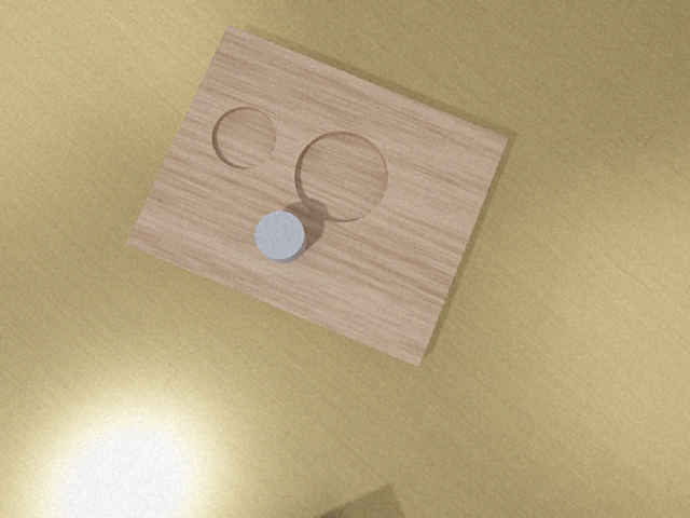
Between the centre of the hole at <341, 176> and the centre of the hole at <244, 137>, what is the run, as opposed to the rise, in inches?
2.0
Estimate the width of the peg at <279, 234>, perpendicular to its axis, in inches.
0.9
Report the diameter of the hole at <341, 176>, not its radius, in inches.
1.8
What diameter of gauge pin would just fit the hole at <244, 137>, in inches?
1.3
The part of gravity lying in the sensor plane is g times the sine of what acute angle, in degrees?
7
